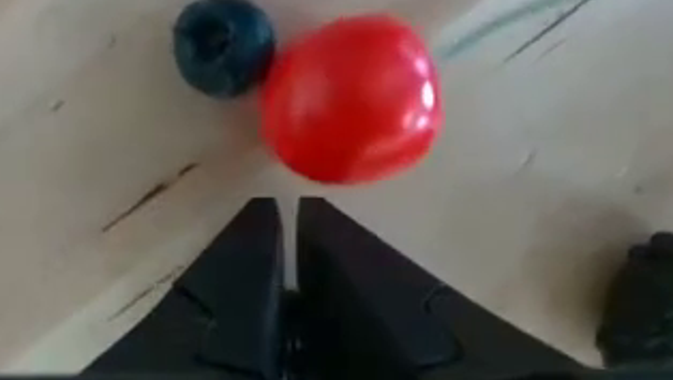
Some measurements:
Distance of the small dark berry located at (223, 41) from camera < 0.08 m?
no
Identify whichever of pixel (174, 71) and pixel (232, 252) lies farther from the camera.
pixel (174, 71)
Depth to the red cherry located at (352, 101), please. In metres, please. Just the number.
0.095
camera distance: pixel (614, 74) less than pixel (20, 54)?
no
